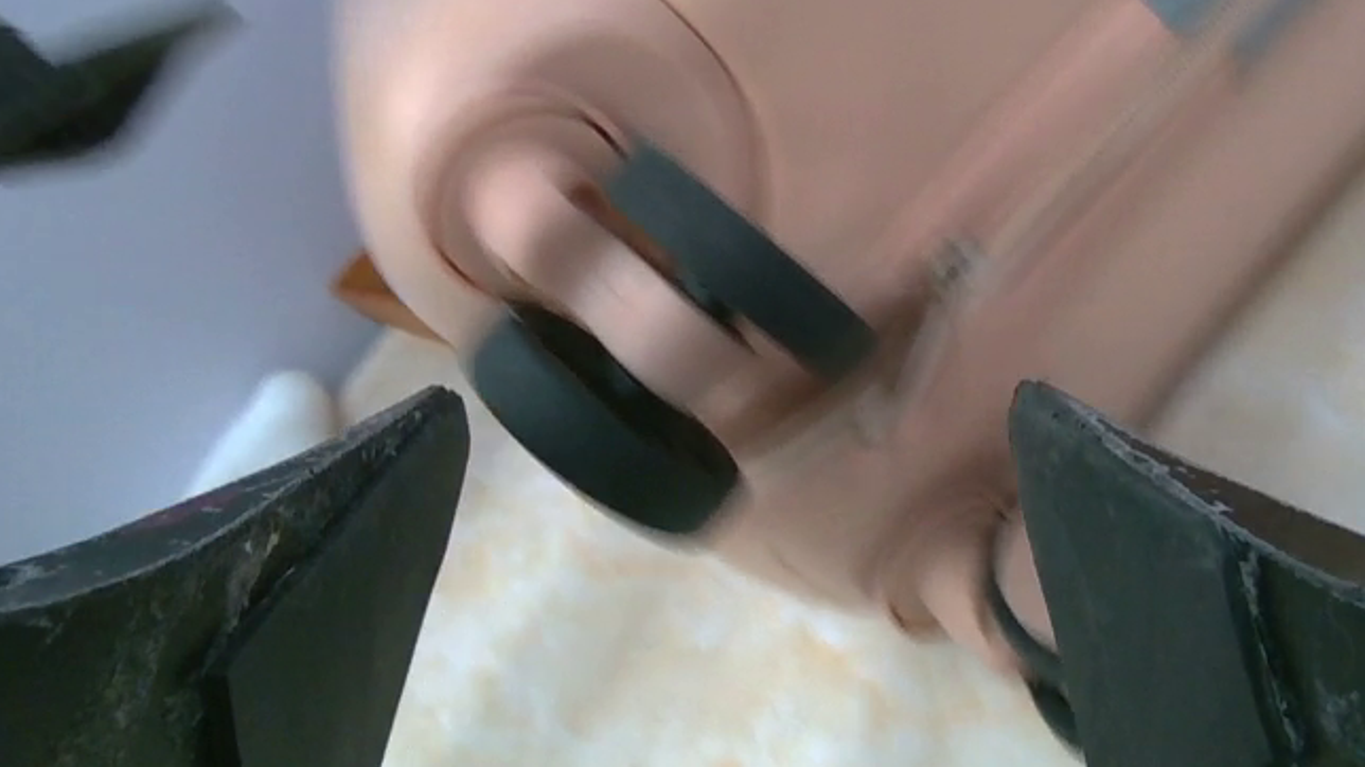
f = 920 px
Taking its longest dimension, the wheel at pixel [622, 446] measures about 2.0 inches.
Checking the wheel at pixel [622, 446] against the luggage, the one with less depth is the wheel.
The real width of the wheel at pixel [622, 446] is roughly 0.8 inches.
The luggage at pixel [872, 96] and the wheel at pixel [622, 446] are 4.0 inches apart.
